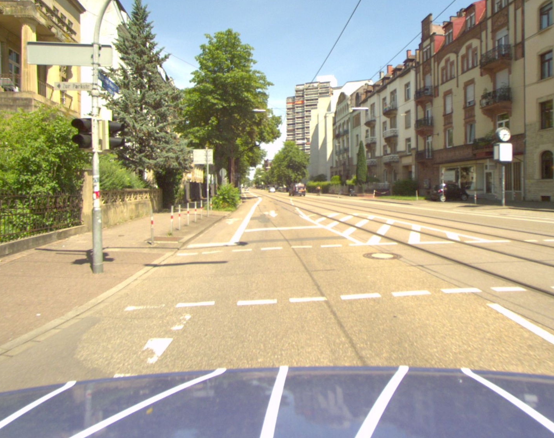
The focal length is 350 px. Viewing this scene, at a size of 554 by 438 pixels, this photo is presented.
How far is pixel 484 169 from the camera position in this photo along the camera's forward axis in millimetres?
31183

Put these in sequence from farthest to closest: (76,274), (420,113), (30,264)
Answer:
(420,113), (30,264), (76,274)

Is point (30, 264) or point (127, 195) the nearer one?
point (30, 264)

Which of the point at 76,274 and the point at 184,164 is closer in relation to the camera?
the point at 76,274

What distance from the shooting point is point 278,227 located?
1392 centimetres

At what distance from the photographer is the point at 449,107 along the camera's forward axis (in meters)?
35.3

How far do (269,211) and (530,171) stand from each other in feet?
63.9

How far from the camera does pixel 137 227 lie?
46.0 feet

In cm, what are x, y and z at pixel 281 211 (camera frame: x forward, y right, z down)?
(2353, 32, -59)

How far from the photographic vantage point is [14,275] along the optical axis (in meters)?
6.87

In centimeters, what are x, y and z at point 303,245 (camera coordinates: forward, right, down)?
(1021, 78, 72)

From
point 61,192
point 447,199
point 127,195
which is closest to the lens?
point 61,192

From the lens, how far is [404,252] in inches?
343

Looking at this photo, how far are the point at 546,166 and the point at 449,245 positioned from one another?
2137 cm

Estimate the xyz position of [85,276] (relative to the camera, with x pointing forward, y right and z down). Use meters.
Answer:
(7.03, -3.69, 1.07)

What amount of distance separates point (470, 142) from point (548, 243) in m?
26.6

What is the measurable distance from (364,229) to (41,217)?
10244 mm

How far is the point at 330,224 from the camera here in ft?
50.3

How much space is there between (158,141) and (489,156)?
2594 cm

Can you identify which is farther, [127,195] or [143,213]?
[143,213]

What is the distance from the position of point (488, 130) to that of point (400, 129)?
16712mm

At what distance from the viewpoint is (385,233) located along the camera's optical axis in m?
12.1

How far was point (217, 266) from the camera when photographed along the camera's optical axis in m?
7.84
